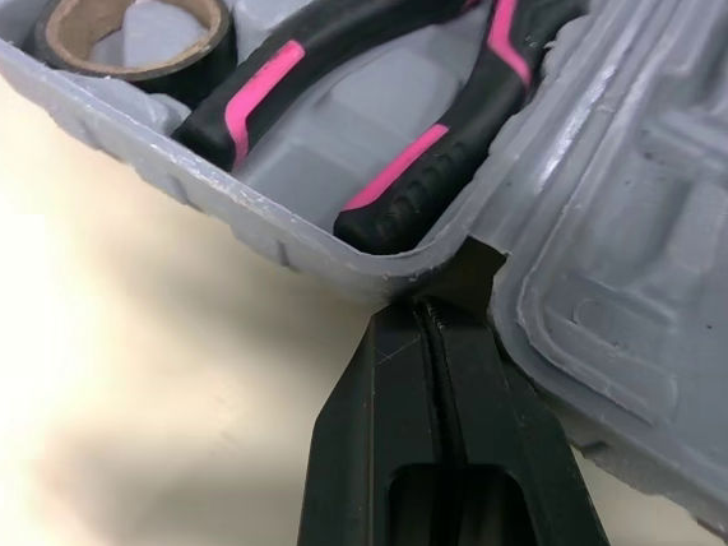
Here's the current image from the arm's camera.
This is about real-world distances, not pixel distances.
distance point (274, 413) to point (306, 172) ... 4.7 cm.
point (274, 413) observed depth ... 8.7 cm.
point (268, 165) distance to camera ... 10.1 cm.
